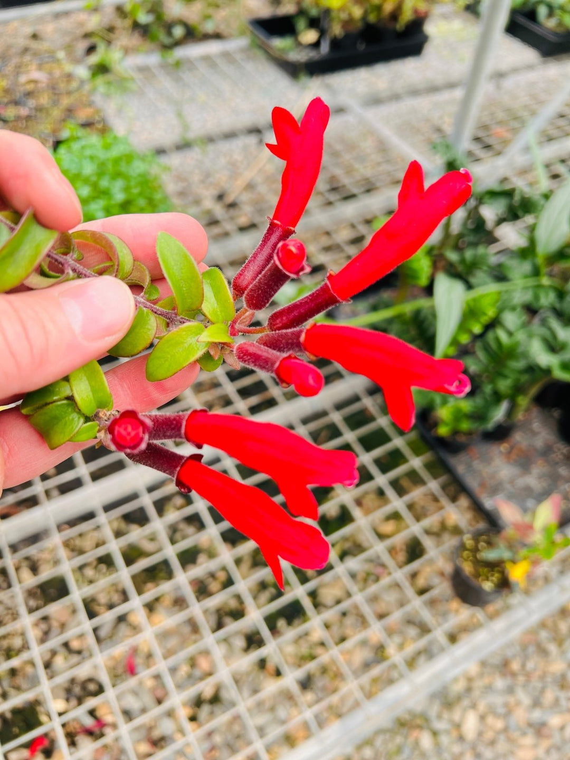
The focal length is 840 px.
The flower tube at <276, 455> measures 1.3 cm across.
End to end, the red tubular flower at <293, 183> spans about 6.1 cm.
The true length of the flower tube at <276, 455>, not its pixel size, is 4.7 cm.
From the viewpoint of this photo, the flower tube at <276, 455> is 22.0 cm away.
